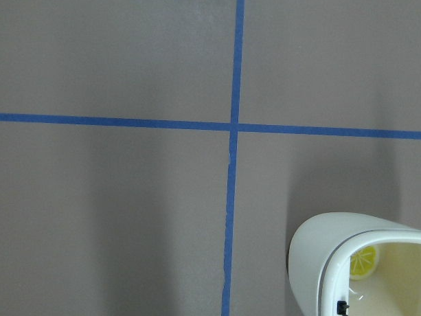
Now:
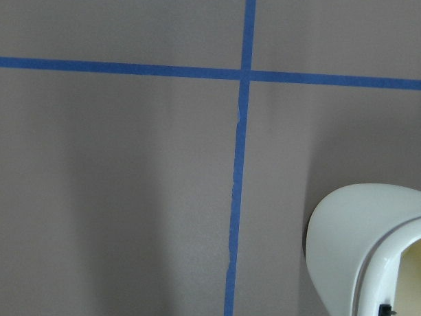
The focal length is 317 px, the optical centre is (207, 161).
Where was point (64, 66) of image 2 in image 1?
[92, 121]
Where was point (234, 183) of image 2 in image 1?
[227, 214]
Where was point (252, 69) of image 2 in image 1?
[239, 122]
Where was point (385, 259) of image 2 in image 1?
[338, 264]
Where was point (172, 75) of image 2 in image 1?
[176, 127]
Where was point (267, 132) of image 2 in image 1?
[253, 172]
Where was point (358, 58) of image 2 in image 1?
[322, 113]
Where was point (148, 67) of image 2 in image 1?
[157, 122]
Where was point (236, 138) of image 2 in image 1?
[228, 176]
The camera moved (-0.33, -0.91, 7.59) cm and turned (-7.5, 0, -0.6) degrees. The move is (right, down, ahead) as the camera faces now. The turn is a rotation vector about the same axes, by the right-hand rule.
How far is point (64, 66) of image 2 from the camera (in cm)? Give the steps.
Match in image 1: (92, 121)
Lens distortion: small
With the camera's turn undone = (92, 121) rotated by (7.5, 0, 0.6) degrees = (90, 77)
Shift in x = 90 - 64 = 26 px
Pixels from centre = 90 - 207 = -117 px
Depth = (focal length · move right - pixels from centre · move ahead) / shift = (317 · (-0.33) - (-117) · 7.59) / 26 = (-104.61 - (-888.03)) / 26 = 783.42 / 26 = 30.1 cm
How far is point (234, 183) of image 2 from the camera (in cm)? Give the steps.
Match in image 1: (227, 214)
Lens distortion: small
With the camera's turn undone = (227, 214) rotated by (7.5, 0, 0.6) degrees = (226, 172)
Shift in y = 172 - 183 = -11 px
Pixels from centre = 172 - 161 = 11 px
Depth = (focal length · move down - pixels from centre · move ahead) / shift = (317 · (-0.91) - 11 · 7.59) / (-11) = (-288.47 - 83.49) / (-11) = -371.96 / (-11) = 33.8 cm
